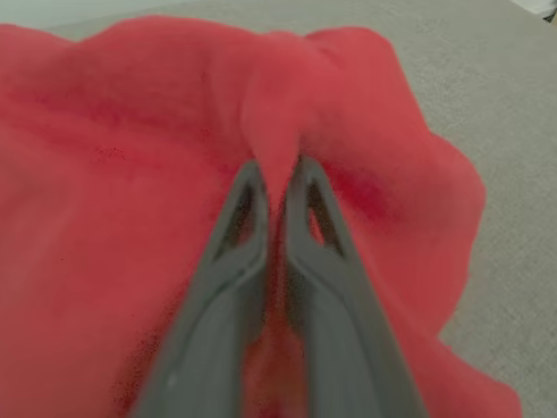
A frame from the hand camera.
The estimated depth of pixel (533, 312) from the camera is 10.3 in.
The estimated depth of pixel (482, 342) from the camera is 9.5 in.
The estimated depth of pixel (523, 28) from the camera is 20.9 in.
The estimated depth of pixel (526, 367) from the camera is 9.4 in.
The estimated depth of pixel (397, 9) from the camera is 19.1 in.
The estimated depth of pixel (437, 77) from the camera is 15.8 in.
